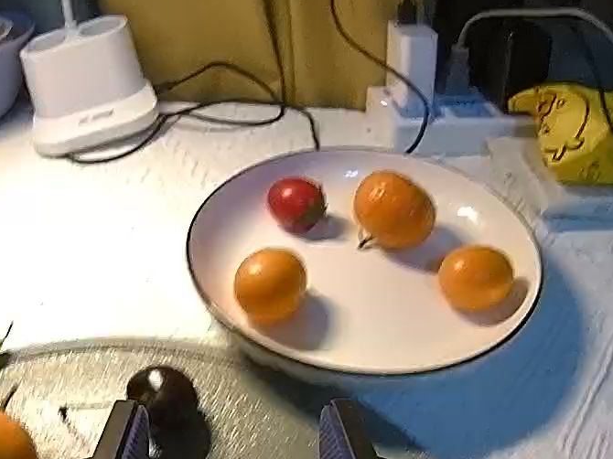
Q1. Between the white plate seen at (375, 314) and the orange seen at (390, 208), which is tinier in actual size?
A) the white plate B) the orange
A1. B

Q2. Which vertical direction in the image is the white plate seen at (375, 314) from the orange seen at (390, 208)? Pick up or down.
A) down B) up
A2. A

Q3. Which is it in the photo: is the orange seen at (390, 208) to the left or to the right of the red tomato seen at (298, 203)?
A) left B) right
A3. B

